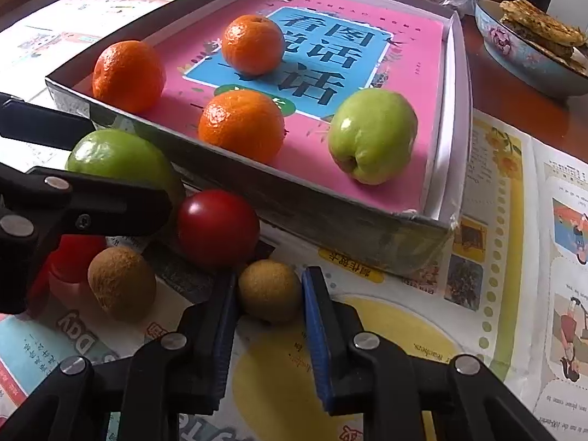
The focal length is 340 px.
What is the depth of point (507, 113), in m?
0.230
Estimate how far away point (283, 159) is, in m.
0.163
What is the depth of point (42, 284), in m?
0.115
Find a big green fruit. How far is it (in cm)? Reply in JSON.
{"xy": [374, 127], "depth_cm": 12.8}
